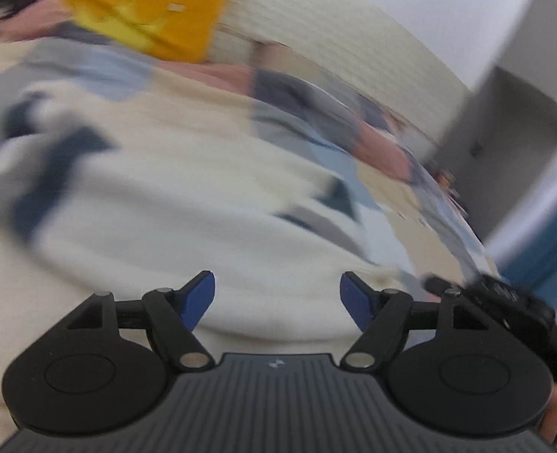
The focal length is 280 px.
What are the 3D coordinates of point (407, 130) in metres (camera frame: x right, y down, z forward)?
(0.598, -0.440, 1.163)

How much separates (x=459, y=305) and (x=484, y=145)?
69.44 inches

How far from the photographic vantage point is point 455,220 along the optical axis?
86.9 cm

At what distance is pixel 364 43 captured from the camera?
34.91 inches

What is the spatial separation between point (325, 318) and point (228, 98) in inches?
20.63

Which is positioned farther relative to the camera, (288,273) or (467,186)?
(467,186)

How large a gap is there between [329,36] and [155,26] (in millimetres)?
616

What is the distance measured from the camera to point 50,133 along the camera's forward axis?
0.688 ft

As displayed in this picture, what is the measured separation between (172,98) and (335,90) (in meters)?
0.592

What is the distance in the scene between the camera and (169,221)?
0.237 meters

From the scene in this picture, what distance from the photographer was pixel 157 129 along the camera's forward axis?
13.51 inches

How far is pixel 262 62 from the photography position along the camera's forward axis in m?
0.793

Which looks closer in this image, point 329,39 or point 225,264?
point 225,264

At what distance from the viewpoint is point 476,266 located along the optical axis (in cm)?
68.0

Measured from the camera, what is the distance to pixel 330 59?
91.1cm

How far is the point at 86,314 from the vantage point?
7.5 cm

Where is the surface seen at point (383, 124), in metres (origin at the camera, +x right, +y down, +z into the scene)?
(0.401, -0.383, 0.974)

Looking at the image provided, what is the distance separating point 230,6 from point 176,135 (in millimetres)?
699

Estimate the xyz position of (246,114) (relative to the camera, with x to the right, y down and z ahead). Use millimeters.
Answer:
(-71, -246, 587)

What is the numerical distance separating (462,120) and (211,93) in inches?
50.85

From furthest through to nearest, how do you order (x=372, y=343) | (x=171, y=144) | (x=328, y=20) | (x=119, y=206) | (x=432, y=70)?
(x=432, y=70) > (x=328, y=20) > (x=171, y=144) > (x=119, y=206) > (x=372, y=343)

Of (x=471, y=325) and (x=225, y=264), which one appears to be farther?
(x=225, y=264)

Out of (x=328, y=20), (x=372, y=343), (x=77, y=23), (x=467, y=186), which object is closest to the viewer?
(x=372, y=343)
